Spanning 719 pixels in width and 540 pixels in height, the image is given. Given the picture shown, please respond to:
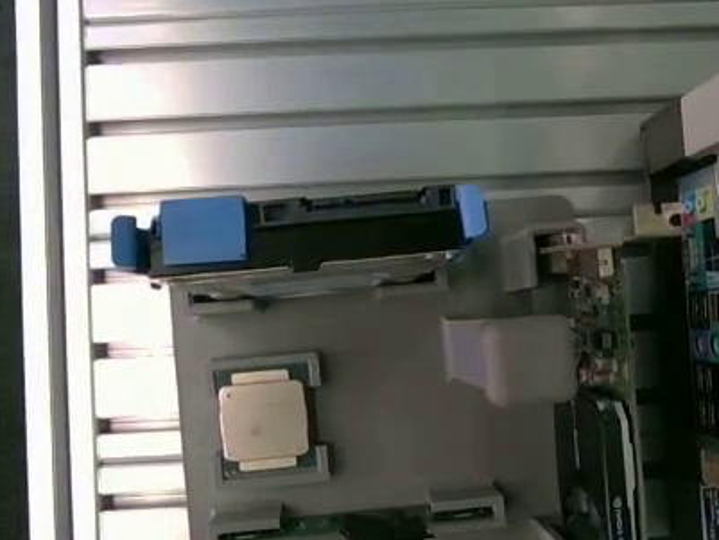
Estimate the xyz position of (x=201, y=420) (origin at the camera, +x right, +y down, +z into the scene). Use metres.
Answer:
(-0.082, 0.079, 0.366)

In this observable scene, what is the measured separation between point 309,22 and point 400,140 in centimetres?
8.4

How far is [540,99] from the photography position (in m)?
0.393

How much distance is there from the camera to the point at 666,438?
1.227 feet

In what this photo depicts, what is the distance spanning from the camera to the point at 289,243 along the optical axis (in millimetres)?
225

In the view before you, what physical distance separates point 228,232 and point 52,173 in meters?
0.210

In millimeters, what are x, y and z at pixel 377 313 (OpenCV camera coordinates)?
(9, 23, 372)

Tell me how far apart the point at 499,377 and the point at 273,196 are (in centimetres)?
19.0

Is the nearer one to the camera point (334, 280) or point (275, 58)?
point (334, 280)

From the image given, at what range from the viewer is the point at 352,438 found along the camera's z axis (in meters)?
0.366

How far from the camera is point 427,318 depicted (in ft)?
1.224

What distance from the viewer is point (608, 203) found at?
38.9 cm

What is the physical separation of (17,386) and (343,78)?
1.032m

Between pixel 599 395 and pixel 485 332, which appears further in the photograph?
pixel 599 395

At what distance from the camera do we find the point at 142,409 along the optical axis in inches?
14.65

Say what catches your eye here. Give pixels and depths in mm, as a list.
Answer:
- CPU [264, 420]: 353 mm
- holder [389, 379]: 370 mm
- ram [250, 530]: 343 mm

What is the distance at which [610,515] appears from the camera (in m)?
0.298
